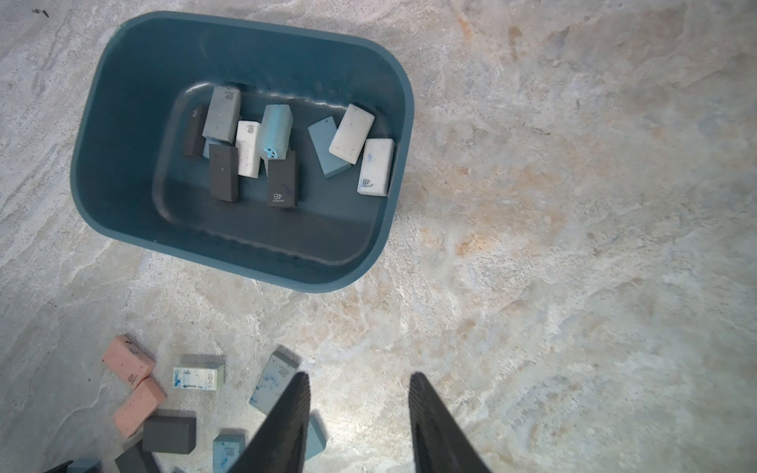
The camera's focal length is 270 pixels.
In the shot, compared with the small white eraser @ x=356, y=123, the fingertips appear lower.
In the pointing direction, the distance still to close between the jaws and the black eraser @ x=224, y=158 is 17.1 cm.
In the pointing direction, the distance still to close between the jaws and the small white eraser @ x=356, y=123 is 18.0 cm.
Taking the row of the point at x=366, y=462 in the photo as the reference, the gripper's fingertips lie above it.
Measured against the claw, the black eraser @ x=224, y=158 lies left.
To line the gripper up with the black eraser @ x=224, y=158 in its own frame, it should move 12.0 cm left and 4.1 cm up.
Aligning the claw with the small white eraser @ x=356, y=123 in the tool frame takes 0.7 cm left and 6.7 cm up.
